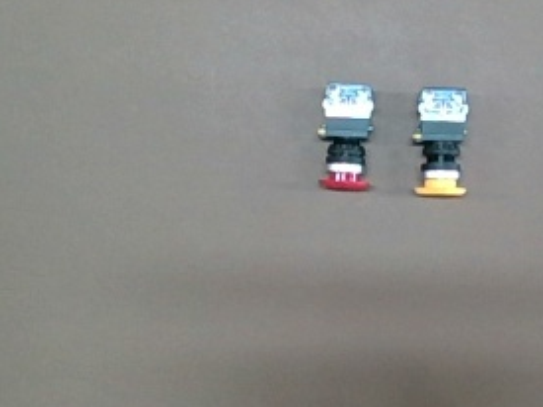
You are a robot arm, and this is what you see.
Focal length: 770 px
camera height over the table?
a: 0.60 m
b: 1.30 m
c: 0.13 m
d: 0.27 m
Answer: a
